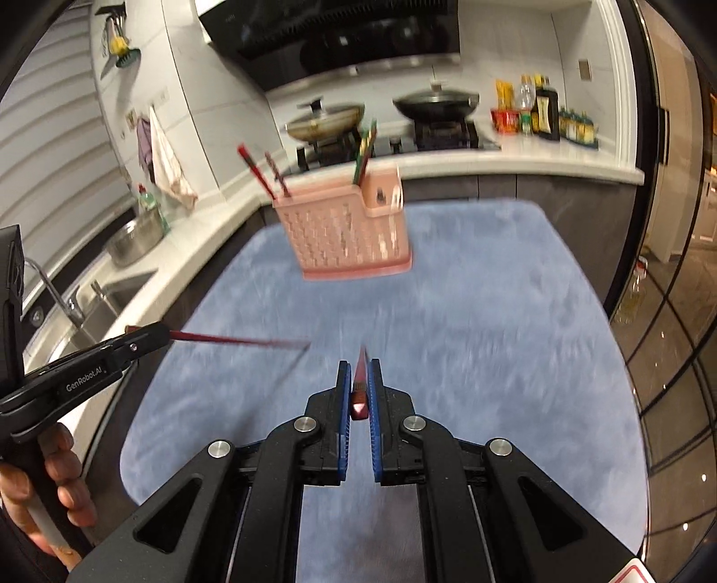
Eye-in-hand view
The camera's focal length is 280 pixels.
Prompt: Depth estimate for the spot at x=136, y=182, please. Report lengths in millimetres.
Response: 778 millimetres

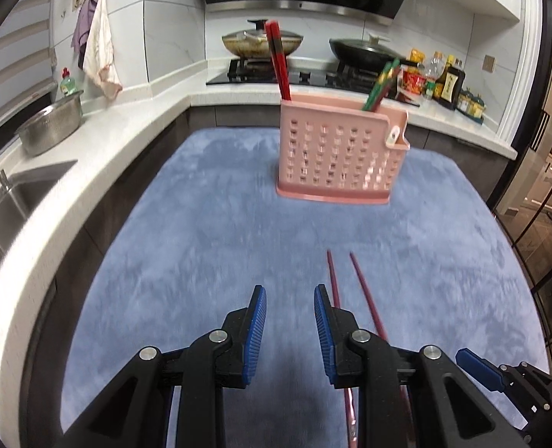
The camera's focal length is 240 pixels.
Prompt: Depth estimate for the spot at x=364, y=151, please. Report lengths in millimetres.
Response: 294 millimetres

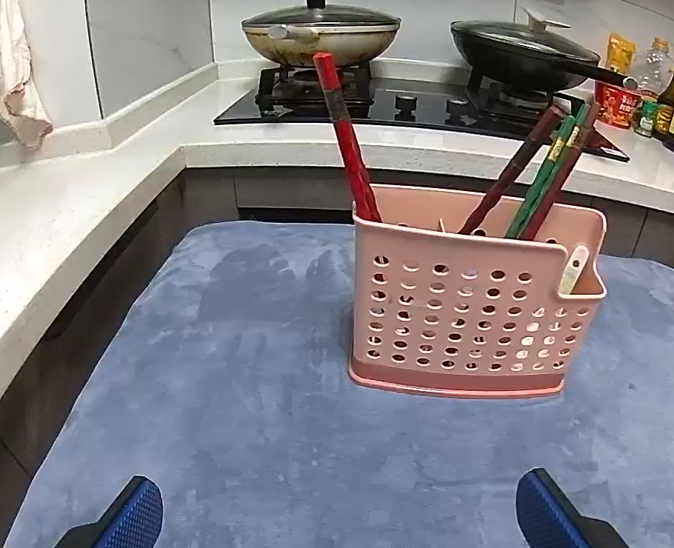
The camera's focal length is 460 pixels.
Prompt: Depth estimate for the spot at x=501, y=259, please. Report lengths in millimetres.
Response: 271 millimetres

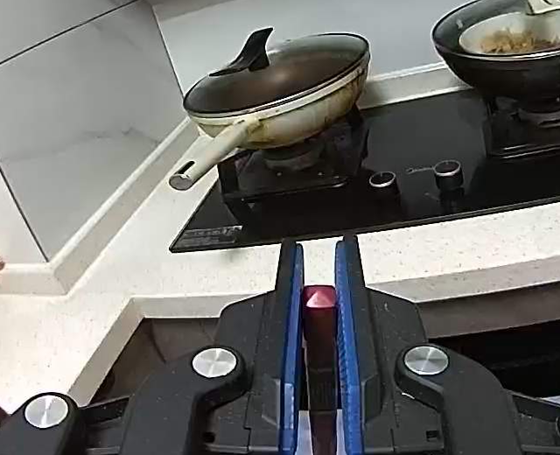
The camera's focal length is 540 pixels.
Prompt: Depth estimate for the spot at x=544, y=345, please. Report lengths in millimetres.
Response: 651 millimetres

